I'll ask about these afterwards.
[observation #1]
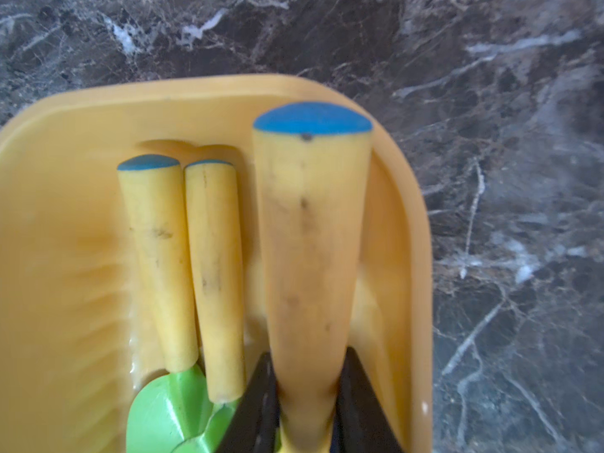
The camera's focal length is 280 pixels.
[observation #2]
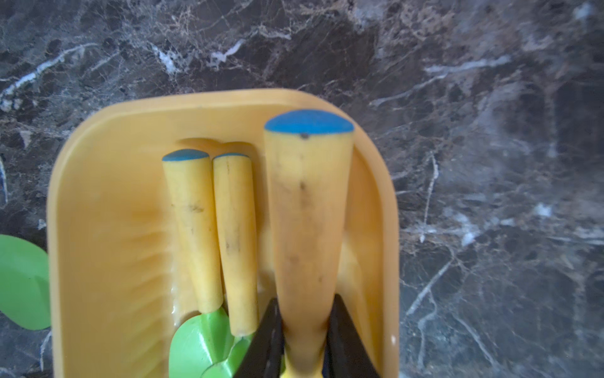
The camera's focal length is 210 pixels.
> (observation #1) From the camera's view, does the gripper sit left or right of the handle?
right
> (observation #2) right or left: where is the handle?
left
